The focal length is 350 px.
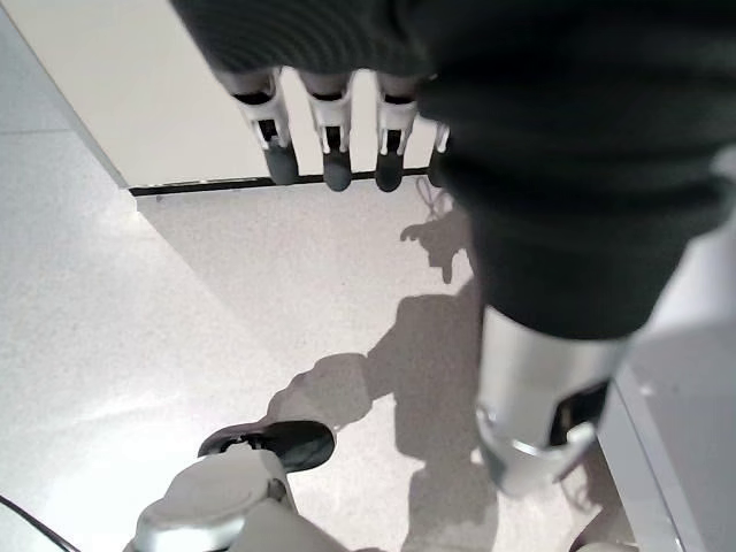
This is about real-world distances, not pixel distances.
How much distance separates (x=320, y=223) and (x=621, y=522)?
28.29 inches

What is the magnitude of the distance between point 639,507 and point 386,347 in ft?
1.31

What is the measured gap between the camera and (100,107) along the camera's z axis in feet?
1.48

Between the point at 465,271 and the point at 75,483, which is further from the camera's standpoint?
the point at 465,271

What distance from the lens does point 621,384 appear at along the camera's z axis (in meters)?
0.45

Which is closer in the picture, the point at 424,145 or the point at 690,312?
the point at 690,312

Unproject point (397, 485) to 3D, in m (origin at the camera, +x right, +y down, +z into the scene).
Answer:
(0.052, 0.276, 0.541)

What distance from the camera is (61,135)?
24.95 inches

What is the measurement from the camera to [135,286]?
57.2cm

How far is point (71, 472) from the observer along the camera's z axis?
19.02 inches

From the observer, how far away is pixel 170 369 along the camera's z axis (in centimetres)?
54.2

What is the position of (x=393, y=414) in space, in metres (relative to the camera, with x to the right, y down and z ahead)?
(0.050, 0.179, 0.575)

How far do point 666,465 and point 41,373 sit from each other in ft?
2.74

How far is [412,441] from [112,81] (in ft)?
2.08

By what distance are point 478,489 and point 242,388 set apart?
0.41m

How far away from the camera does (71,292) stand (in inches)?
21.82

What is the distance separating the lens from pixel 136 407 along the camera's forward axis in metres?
0.52

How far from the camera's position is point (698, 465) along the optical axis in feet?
1.26

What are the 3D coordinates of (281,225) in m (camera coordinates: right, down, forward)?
(-0.152, -0.147, 0.648)

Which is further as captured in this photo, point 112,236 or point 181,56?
point 112,236

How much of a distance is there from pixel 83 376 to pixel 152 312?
127 mm
